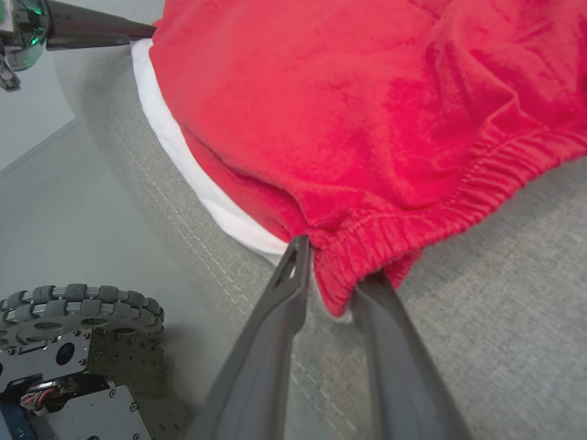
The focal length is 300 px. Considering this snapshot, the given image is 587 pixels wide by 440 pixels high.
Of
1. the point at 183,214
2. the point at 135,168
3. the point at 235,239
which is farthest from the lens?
the point at 135,168

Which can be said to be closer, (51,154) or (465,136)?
(465,136)

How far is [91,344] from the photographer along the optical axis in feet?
1.149

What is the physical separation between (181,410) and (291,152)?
1.303 ft

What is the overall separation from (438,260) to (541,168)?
4.1cm

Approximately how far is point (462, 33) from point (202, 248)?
147mm

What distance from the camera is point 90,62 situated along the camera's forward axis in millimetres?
304

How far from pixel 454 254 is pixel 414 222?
0.079 feet

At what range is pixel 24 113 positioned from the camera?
811 millimetres

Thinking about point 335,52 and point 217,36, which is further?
point 217,36

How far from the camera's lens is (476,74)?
0.311ft

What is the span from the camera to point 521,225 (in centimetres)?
9.4

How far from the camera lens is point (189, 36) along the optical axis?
0.217 metres

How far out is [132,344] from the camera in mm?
417

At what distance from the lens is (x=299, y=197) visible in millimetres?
117

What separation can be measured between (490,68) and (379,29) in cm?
6.4

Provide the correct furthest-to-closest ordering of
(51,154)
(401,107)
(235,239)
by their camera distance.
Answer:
(51,154) → (235,239) → (401,107)

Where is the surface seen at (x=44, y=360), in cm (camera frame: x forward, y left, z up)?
(35.0, 28.0, -15.9)

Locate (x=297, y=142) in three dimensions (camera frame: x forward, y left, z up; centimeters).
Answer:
(13.4, -0.2, 3.5)

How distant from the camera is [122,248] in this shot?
2.038 feet

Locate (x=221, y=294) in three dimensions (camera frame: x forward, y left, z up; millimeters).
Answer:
(150, 35, -37)

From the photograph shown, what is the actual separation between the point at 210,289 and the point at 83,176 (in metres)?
0.813

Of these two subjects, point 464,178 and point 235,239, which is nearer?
point 464,178
